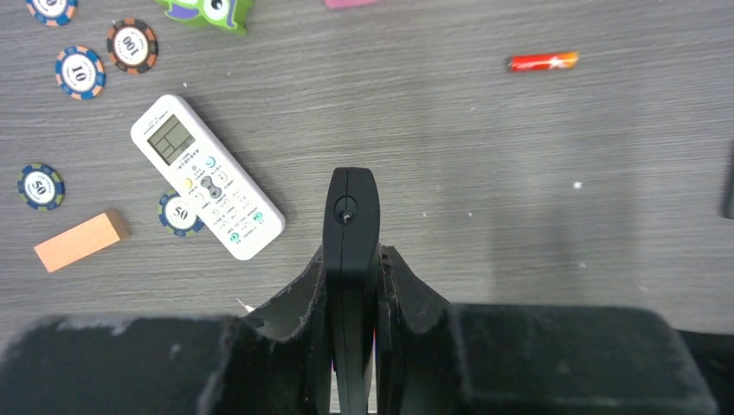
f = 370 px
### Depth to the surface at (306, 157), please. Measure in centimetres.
It's 29 cm away.

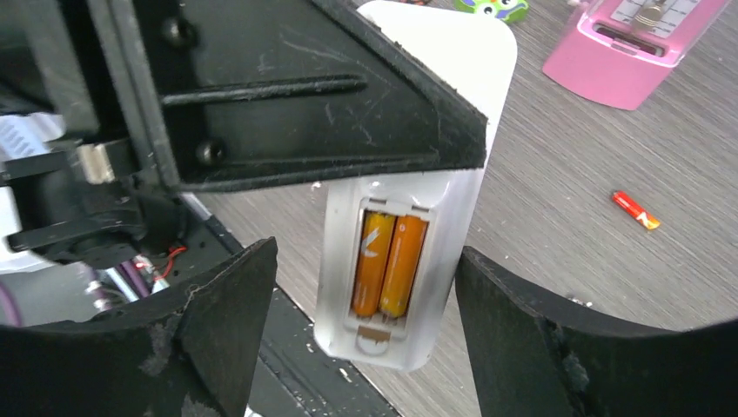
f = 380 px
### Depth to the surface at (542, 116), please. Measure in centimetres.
It's 36 cm away.

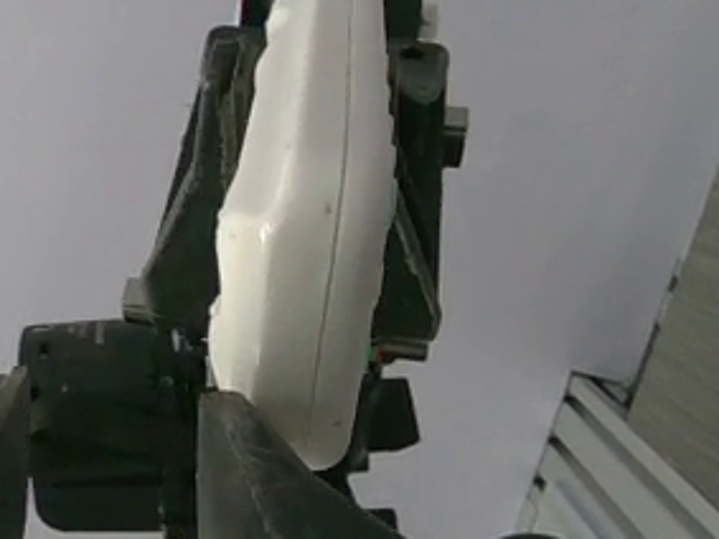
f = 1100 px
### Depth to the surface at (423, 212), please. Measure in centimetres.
It's 28 cm away.

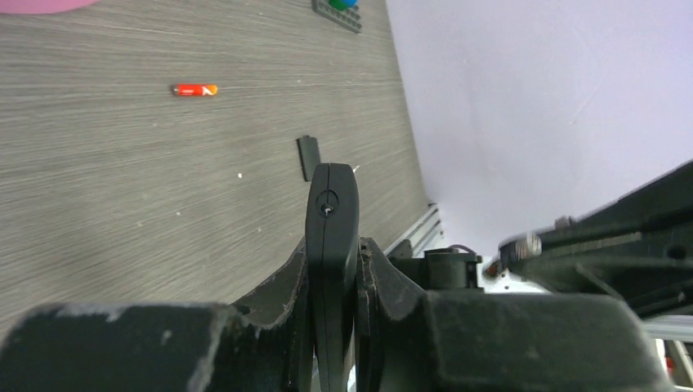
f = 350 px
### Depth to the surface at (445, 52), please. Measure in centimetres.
It's 75 cm away.

